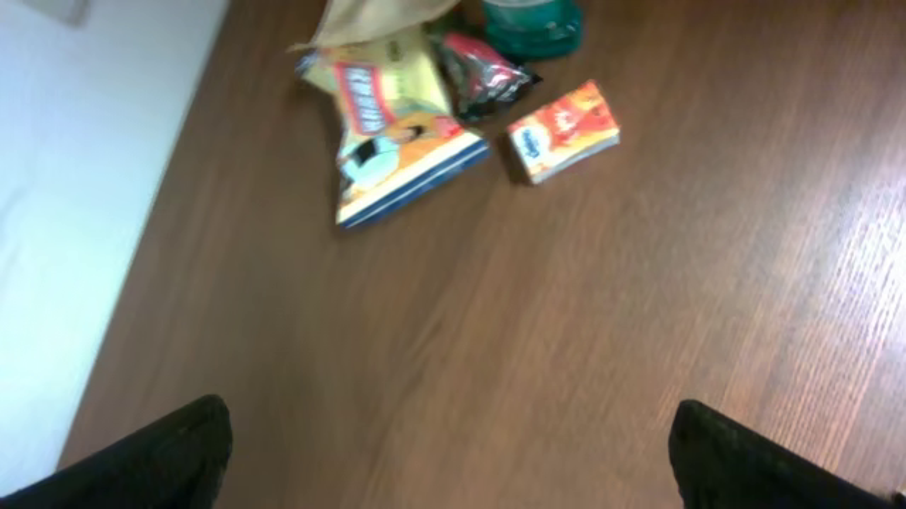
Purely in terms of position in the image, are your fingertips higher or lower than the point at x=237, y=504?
In the image, the fingertips appear higher than the point at x=237, y=504.
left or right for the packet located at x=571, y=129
Right for the packet located at x=571, y=129.
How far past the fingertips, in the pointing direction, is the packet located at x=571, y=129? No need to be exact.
Around 0.29 metres to go.
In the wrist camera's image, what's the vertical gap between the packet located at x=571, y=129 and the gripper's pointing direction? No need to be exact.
The packet located at x=571, y=129 is 0.01 metres up.
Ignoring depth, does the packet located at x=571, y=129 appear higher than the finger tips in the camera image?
Yes.
